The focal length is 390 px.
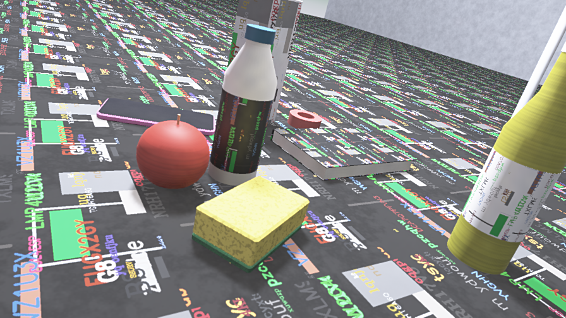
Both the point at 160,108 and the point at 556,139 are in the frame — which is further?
the point at 160,108

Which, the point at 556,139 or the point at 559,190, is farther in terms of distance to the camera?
the point at 559,190

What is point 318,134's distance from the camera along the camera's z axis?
600 millimetres

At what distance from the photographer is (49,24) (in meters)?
0.956

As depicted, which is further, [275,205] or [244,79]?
[244,79]

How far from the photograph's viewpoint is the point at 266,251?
31.8cm

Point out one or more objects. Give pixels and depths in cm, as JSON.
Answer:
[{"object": "bottle", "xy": [244, 110], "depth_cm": 39.4}, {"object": "phone", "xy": [153, 115], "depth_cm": 54.3}, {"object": "sponge", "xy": [249, 222], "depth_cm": 31.0}]

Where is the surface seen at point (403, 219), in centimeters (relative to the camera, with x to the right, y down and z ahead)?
(14.0, 7.0, 45.0)

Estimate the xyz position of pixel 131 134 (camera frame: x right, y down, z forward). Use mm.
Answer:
(-191, -31, 488)

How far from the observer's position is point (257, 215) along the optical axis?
32.2cm

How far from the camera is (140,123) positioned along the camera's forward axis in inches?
20.37

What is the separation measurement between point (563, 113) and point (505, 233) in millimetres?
120

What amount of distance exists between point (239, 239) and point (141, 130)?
27.7 cm

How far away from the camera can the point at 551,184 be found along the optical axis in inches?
13.81

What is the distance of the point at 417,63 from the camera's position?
95.24 inches

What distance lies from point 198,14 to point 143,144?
6.091ft

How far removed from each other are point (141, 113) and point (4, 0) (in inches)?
35.78

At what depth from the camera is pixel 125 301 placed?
25.3 cm
